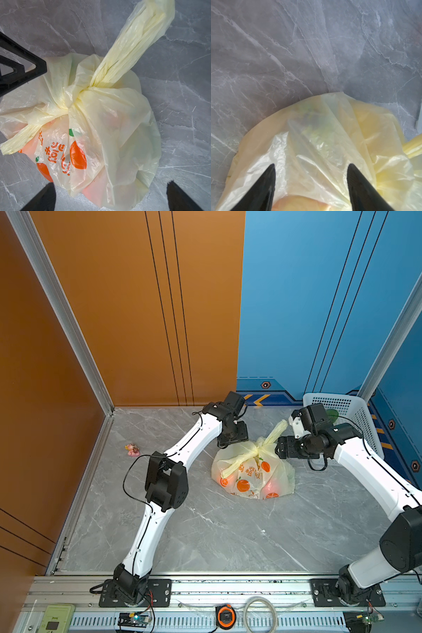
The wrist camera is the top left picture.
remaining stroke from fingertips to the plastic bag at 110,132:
7.2 centimetres
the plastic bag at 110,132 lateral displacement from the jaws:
right: 0.1 centimetres
